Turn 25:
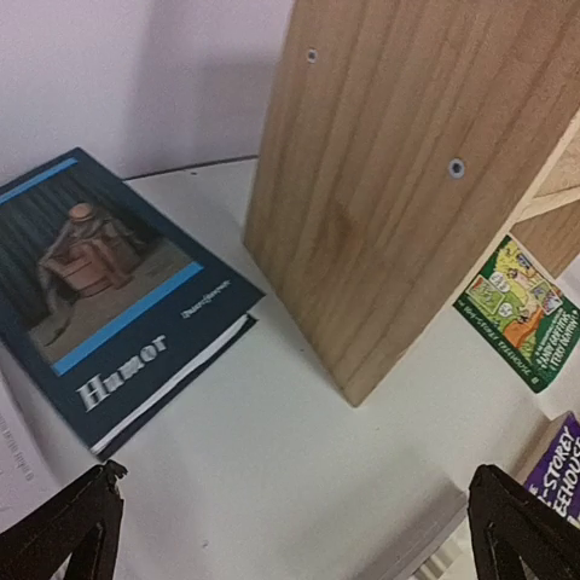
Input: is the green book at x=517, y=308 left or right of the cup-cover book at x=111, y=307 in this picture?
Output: right
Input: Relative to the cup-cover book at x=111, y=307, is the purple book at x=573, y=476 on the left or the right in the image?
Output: right
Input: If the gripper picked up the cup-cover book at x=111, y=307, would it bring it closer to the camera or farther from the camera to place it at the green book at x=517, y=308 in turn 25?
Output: farther
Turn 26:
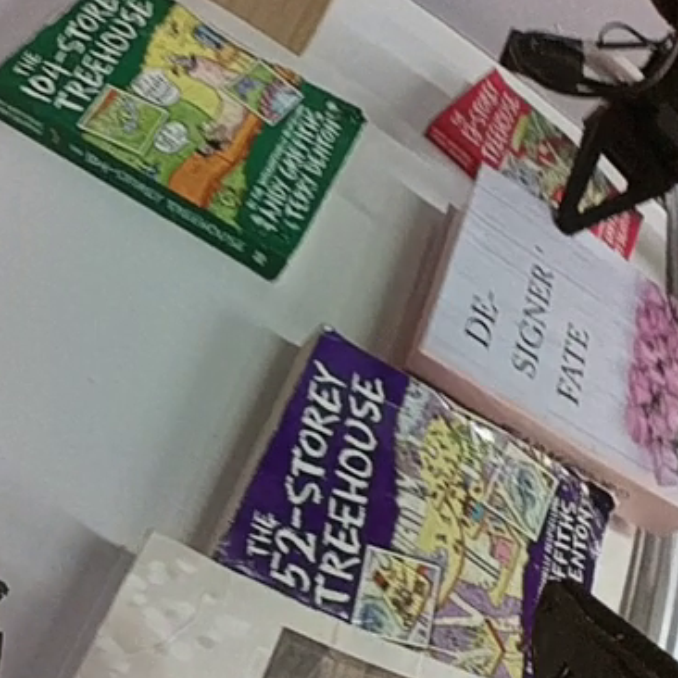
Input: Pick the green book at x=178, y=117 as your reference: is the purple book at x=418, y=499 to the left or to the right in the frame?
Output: right
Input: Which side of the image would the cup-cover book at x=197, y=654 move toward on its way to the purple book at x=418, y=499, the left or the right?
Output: right
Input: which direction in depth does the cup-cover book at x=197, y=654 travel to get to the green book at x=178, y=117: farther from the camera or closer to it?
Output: farther
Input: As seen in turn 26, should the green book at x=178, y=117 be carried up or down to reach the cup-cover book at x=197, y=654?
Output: down
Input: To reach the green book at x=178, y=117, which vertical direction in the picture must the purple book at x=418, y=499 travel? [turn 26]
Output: up
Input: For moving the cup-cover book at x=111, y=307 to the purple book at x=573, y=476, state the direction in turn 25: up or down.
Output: down
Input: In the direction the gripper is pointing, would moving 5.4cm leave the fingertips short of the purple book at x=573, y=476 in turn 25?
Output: Yes
